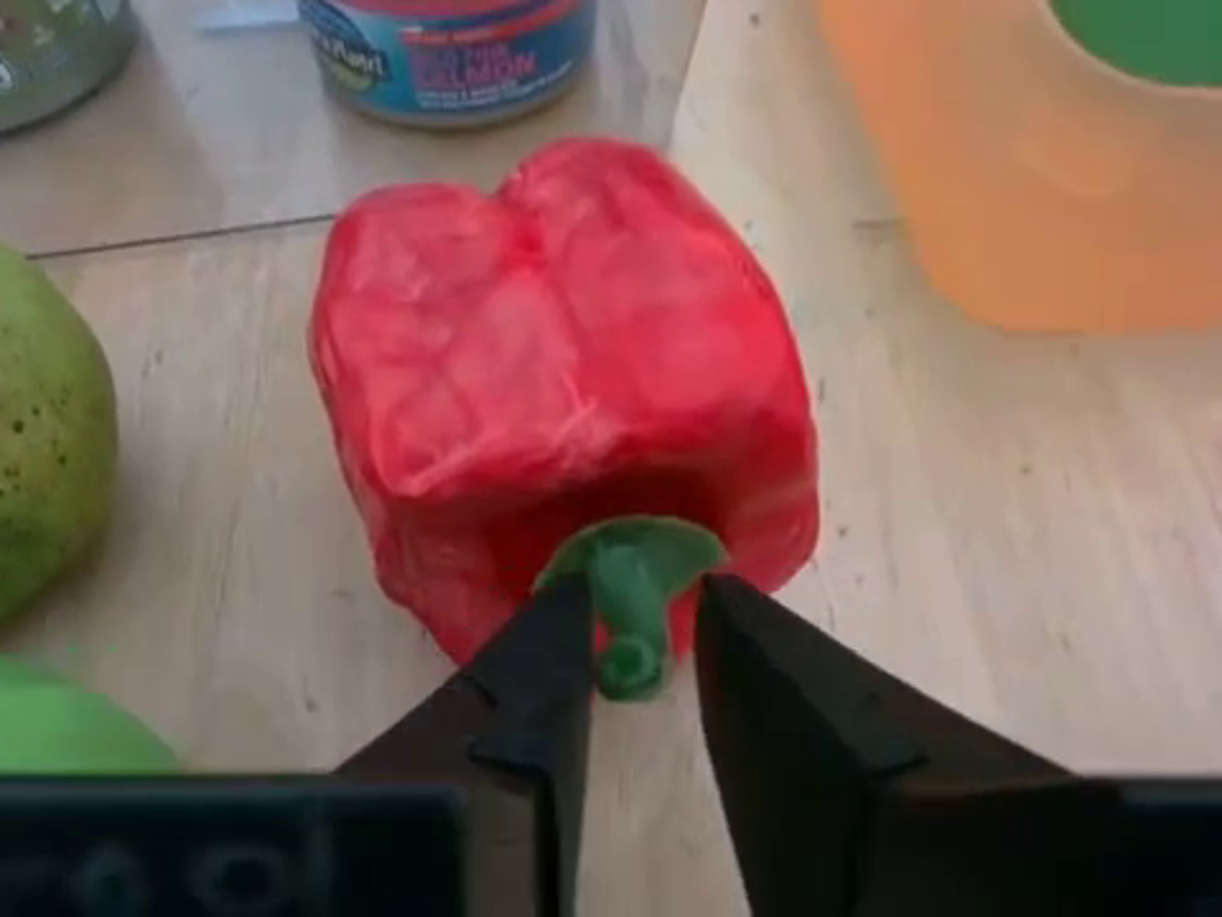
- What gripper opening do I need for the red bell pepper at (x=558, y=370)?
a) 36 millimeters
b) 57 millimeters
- b) 57 millimeters
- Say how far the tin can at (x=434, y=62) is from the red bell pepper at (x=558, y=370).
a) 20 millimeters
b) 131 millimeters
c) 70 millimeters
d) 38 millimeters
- b) 131 millimeters
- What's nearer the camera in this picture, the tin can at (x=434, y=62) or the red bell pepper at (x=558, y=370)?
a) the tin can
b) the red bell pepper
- b) the red bell pepper
